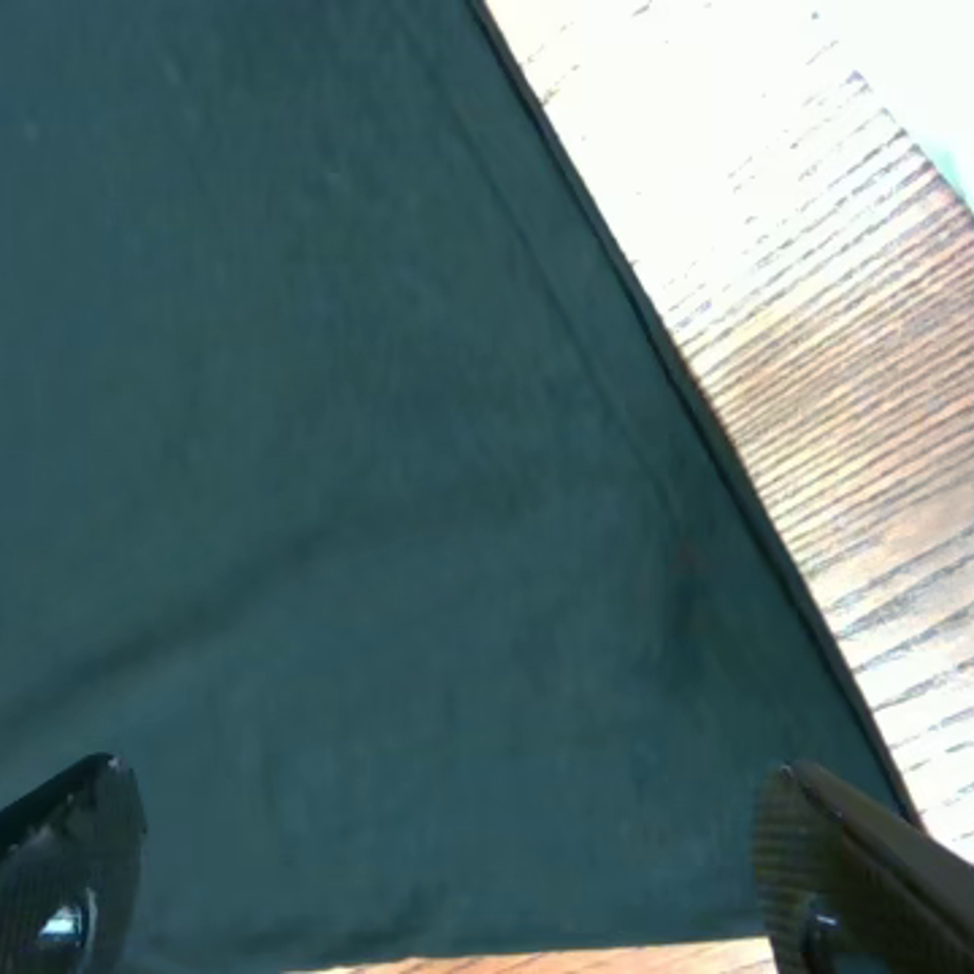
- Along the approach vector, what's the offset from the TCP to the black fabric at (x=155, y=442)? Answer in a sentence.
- Moving straight along its axis, the tool tip reaches the level of the black fabric at (x=155, y=442) after 19.9 centimeters.
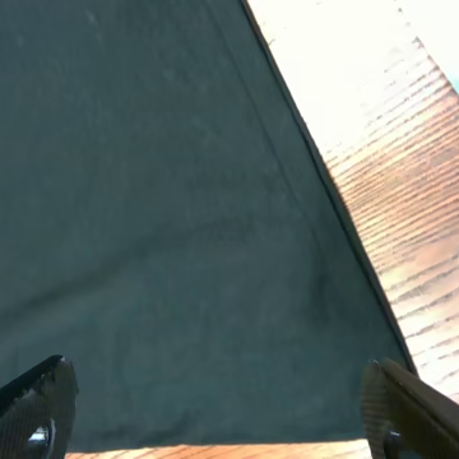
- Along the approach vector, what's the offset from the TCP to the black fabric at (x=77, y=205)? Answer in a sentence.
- Moving straight along its axis, the tool tip reaches the level of the black fabric at (x=77, y=205) after 19.8 centimeters.
